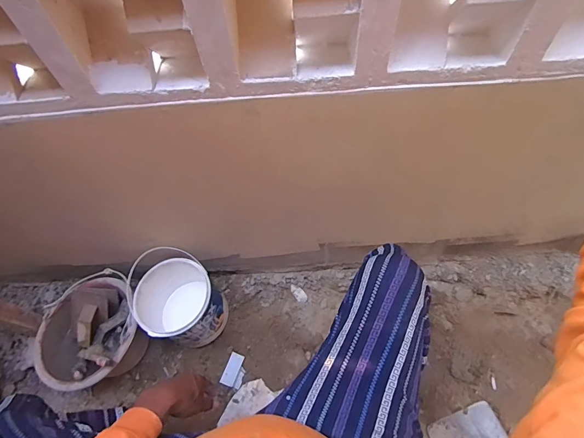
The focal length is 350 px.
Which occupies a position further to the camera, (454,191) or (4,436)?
(454,191)

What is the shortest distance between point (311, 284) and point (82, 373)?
0.596 metres

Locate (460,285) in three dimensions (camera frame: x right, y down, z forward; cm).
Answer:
(47.7, 18.8, 98.8)

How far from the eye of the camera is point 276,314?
1010 mm

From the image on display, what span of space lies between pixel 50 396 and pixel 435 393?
988mm

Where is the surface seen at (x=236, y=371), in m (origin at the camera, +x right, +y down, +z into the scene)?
(-0.152, 0.422, 0.966)

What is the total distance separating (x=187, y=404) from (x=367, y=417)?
30.9 centimetres

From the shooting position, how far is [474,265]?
3.233ft

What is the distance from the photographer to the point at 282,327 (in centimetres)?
100.1

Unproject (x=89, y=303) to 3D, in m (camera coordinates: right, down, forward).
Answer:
(-0.488, 0.203, 0.842)

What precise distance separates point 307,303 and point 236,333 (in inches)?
8.54

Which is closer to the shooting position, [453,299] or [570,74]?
[570,74]

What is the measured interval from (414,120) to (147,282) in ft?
2.607

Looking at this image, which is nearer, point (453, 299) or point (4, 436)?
point (4, 436)

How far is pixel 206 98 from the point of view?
0.511m

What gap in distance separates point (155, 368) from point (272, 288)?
1.228 ft

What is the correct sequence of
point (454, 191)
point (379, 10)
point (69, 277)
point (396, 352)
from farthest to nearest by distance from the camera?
point (69, 277) → point (454, 191) → point (396, 352) → point (379, 10)

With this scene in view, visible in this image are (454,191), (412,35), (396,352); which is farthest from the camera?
(454,191)

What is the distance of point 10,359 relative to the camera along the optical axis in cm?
95.1

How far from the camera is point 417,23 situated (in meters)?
0.460

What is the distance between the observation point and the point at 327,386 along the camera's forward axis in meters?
0.536

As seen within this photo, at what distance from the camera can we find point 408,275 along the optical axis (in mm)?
561

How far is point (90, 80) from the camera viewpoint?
487 millimetres
